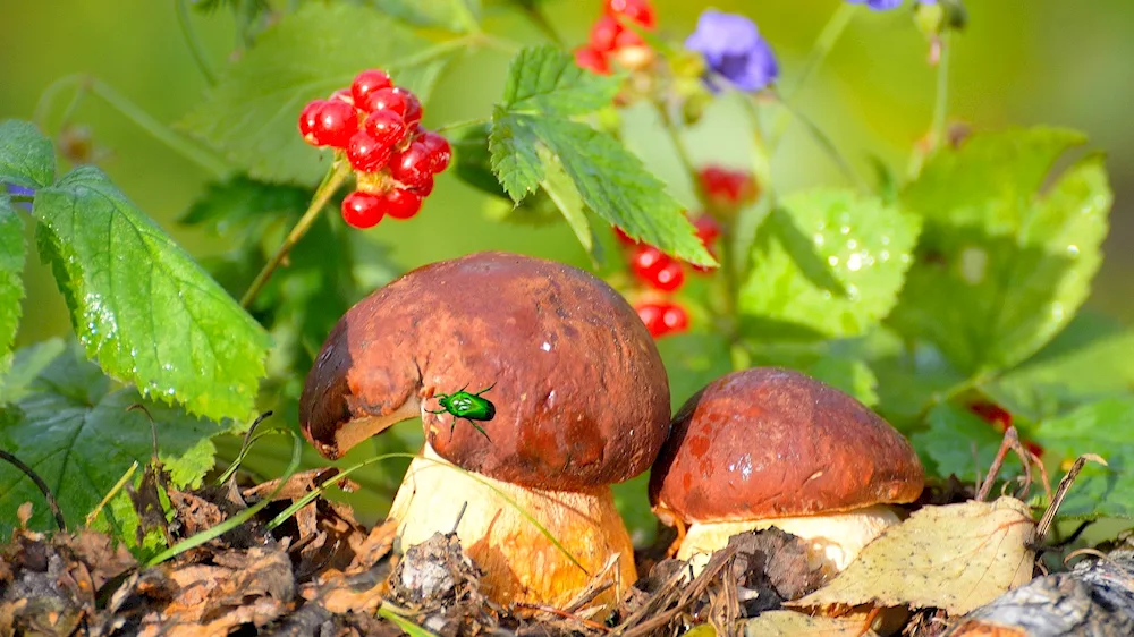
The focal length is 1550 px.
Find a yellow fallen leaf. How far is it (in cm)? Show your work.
Location: (939, 559)
Edges: (789, 602), (1034, 532)
Span in the image = sqrt((1034 - 789)**2 + (602 - 532)**2) = 255 px
Actual span ~ 4.6 cm
Distance = focal length * actual span / span in the image = 1550 * 4.6 / 255 = 28.0 cm
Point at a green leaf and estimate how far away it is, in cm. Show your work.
Location: (146, 300)
Edges: (44, 189), (248, 409)
Span in the image = sqrt((248 - 44)**2 + (409 - 189)**2) = 300 px
Actual span ~ 5.2 cm
Distance = focal length * actual span / span in the image = 1550 * 5.2 / 300 = 26.9 cm
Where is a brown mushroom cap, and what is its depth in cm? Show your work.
Location: (510, 345)
Edges: (323, 351), (667, 392)
Span in the image = sqrt((667 - 323)**2 + (392 - 351)**2) = 346 px
Actual span ~ 6.2 cm
Distance = focal length * actual span / span in the image = 1550 * 6.2 / 346 = 27.8 cm
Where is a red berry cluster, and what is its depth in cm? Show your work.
Location: (378, 146)
Edges: (346, 88), (416, 213)
Span in the image = sqrt((416 - 346)**2 + (213 - 88)**2) = 143 px
Actual span ~ 2.7 cm
Distance = focal length * actual span / span in the image = 1550 * 2.7 / 143 = 29.3 cm
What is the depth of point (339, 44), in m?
0.362
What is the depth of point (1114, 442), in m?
0.343
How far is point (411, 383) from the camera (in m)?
0.271
